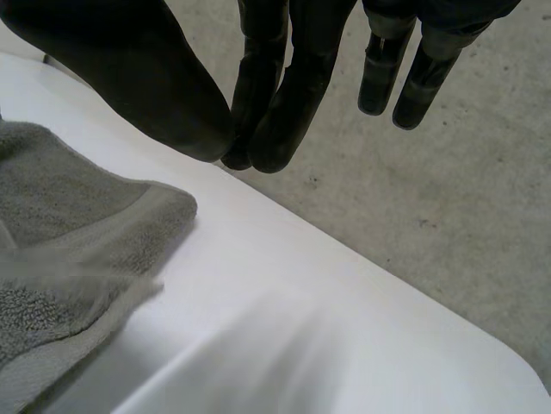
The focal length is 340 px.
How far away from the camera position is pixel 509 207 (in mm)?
521

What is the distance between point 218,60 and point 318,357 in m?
0.601

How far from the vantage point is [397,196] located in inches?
23.02

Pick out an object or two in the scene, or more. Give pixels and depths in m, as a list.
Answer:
- towel [78, 224]: 0.308 m

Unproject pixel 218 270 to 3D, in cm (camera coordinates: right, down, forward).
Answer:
(-5.6, 6.7, 34.7)

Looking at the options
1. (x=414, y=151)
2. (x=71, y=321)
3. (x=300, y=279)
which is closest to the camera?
(x=71, y=321)

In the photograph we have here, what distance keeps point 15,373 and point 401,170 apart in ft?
1.822

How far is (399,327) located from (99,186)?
0.395m

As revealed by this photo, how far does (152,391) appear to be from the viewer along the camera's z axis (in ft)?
0.661

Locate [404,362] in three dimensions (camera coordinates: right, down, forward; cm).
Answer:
(14.1, 16.9, 36.0)

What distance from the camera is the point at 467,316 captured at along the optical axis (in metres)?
0.561

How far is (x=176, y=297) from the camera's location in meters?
0.281

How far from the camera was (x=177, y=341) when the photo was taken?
0.798ft

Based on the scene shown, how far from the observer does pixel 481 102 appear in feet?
1.705

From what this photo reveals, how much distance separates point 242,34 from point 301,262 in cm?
46.9

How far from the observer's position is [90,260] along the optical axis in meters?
0.269

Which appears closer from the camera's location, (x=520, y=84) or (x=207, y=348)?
(x=207, y=348)

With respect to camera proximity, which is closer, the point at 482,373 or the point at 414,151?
the point at 482,373
